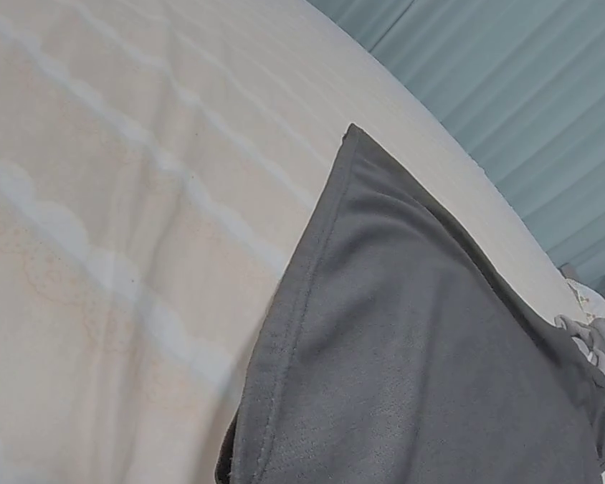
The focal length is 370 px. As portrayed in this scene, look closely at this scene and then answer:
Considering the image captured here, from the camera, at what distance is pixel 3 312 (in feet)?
0.310

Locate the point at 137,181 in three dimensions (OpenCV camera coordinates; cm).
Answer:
(-7.7, -3.1, 16.8)

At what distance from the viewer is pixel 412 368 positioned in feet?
0.689

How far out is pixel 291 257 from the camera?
0.209 meters

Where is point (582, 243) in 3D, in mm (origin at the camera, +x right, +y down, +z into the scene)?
(1323, -46, 1587)

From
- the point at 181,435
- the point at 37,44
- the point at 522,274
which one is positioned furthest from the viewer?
the point at 522,274

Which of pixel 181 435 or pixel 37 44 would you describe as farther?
pixel 37 44

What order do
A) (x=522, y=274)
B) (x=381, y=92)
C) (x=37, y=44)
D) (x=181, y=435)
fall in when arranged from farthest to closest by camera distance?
(x=381, y=92), (x=522, y=274), (x=37, y=44), (x=181, y=435)

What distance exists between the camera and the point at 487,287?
0.404 m

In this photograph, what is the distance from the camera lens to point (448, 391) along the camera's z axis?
22.7 cm

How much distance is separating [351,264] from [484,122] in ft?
5.141

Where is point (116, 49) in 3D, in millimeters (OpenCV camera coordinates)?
(-123, -140, 232)

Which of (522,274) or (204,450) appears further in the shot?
(522,274)

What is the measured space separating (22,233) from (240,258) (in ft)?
0.328

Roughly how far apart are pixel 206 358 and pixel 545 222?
73.94 inches

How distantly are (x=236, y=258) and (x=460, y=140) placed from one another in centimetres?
163.4

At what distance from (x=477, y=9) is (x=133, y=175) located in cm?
166.2

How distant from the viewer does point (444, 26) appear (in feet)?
4.616

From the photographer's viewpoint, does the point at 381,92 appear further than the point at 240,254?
Yes

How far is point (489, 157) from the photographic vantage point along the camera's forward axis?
1.571 metres

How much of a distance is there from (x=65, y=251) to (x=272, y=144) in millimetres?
190

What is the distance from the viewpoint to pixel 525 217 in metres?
1.630

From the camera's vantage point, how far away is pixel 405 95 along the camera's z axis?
108.6 cm
